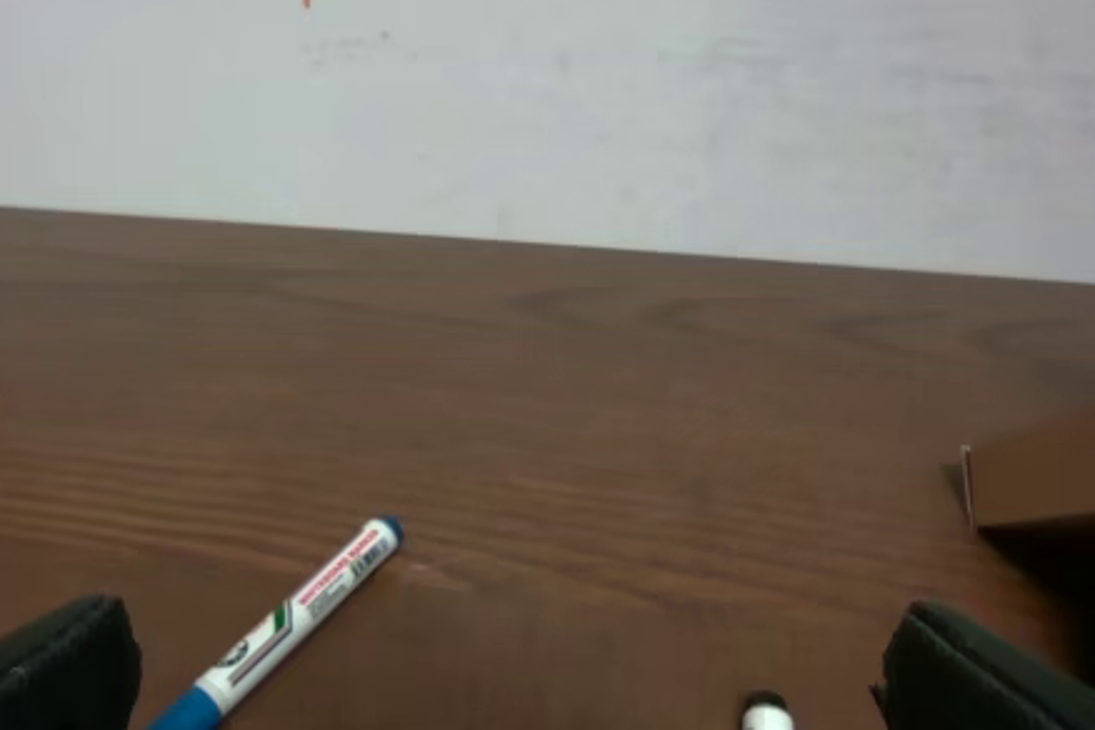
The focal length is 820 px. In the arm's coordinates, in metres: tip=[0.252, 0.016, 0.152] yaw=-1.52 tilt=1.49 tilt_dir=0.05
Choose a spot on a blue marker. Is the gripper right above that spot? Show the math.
Blue marker: pixel (228, 681)
Where the gripper would land: below the picture
Gap right in the picture ≈ -0.086 m
Gap up in the picture ≈ 0.110 m
Picture right, in the arm's axes = (cos(yaw), sin(yaw)) = (cos(-1.52), sin(-1.52)) = (0.051, -0.999)
Picture up, in the arm's axes = (-sin(yaw), cos(yaw)) = (0.999, 0.051)
Move = gap right * picture right + gap up * picture up = -0.086 * (0.051, -0.999) + 0.110 * (0.999, 0.051) = (0.106, 0.092) m
Goal = tip + move = (0.252, 0.016) + (0.106, 0.092) = (0.358, 0.108) m
Distance to move = sqrt(0.106^2 + 0.092^2) = 0.140 m
Lined up (within 0.02 m)? 0.140 >= 0.02, so no
